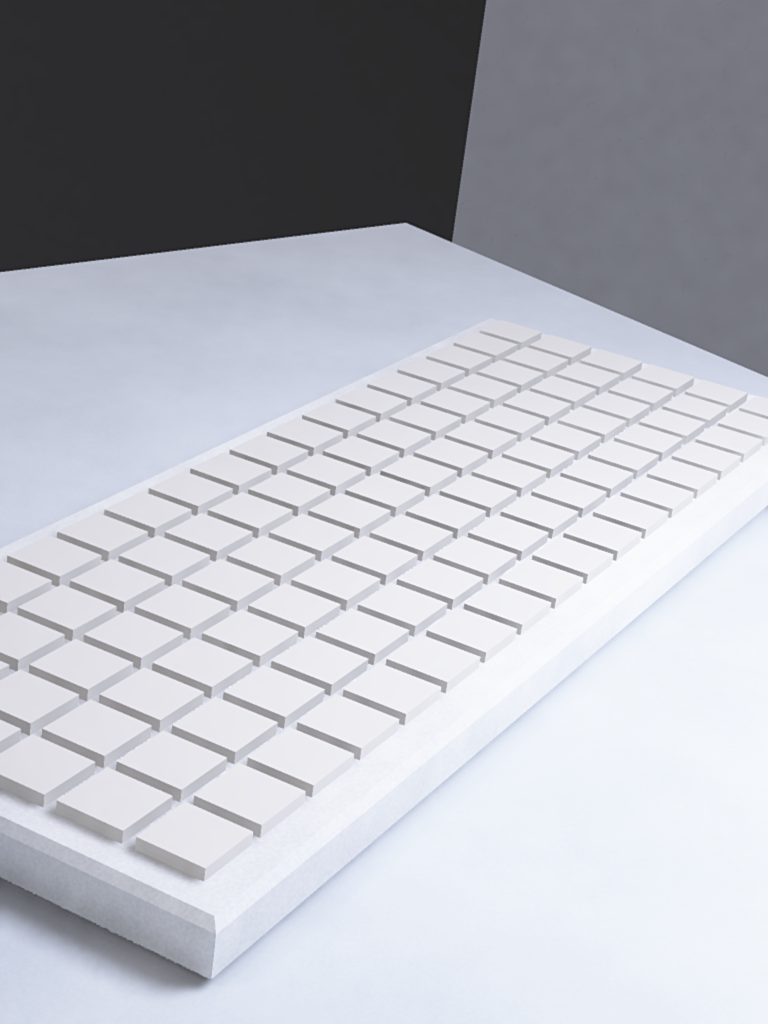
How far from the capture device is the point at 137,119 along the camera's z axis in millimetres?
1421

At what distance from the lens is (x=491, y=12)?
8.703ft

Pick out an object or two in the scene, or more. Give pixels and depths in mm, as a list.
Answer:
- keyboard [338, 621]: 466 mm

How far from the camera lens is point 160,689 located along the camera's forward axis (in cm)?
42.7

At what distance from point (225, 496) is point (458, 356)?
14.7cm

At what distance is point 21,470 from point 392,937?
0.752 feet

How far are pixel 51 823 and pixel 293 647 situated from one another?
8.8cm

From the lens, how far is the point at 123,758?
0.399 metres

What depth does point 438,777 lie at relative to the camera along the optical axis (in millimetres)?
432

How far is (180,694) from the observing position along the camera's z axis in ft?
1.397

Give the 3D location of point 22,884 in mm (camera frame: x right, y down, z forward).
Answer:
(-69, 71, 381)

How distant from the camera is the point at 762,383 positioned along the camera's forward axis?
0.716m

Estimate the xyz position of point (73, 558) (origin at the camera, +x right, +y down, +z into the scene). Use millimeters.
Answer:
(-75, 11, 479)

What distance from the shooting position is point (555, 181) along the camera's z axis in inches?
108.54

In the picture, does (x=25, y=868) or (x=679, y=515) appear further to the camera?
(x=679, y=515)

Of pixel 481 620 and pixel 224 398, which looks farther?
pixel 224 398

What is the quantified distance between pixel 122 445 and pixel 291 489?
0.079m

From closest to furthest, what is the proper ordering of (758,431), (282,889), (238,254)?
(282,889)
(758,431)
(238,254)
